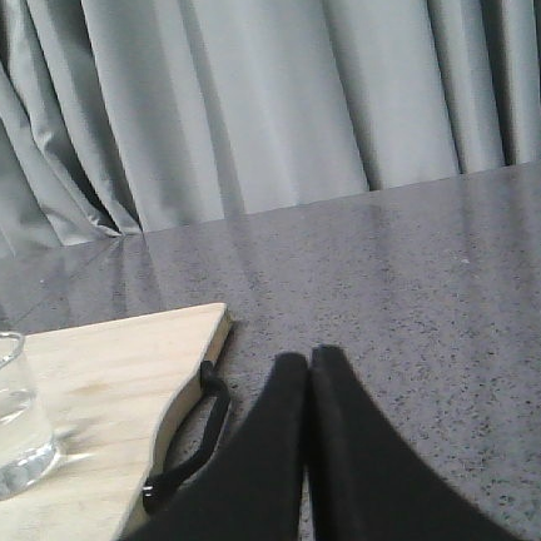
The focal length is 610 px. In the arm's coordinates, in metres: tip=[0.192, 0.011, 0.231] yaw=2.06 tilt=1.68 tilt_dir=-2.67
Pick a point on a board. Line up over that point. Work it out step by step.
Board: at (118, 385)
Spot straight below the gripper: below the image
Error right in the image ~ -0.136 m
Error up in the image ~ 0.220 m
Image right, in the arm's axes = (cos(yaw), sin(yaw)) = (cos(2.06), sin(2.06)) = (-0.470, 0.883)
Image up, in the arm's axes = (-sin(yaw), cos(yaw)) = (-0.883, -0.470)
Move = error right * image right + error up * image up = -0.136 * (-0.470, 0.883) + 0.220 * (-0.883, -0.470) = (-0.130, -0.223) m
Goal = tip + move = (0.192, 0.011) + (-0.130, -0.223) = (0.062, -0.212) m
Distance to move = sqrt((-0.130)**2 + (-0.223)**2) = 0.258 m
Lined up already (within 0.02 m)? 0.258 >= 0.02, so no
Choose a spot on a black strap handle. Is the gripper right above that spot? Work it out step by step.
Black strap handle: at (160, 487)
Spot straight below the gripper: below the image
Error right in the image ~ -0.092 m
Error up in the image ~ 0.129 m
Image right, in the arm's axes = (cos(yaw), sin(yaw)) = (cos(2.06), sin(2.06)) = (-0.470, 0.883)
Image up, in the arm's axes = (-sin(yaw), cos(yaw)) = (-0.883, -0.470)
Move = error right * image right + error up * image up = -0.092 * (-0.470, 0.883) + 0.129 * (-0.883, -0.470) = (-0.071, -0.142) m
Goal = tip + move = (0.192, 0.011) + (-0.071, -0.142) = (0.121, -0.131) m
Distance to move = sqrt((-0.071)**2 + (-0.142)**2) = 0.159 m
Lined up (within 0.02 m)? 0.159 >= 0.02, so no
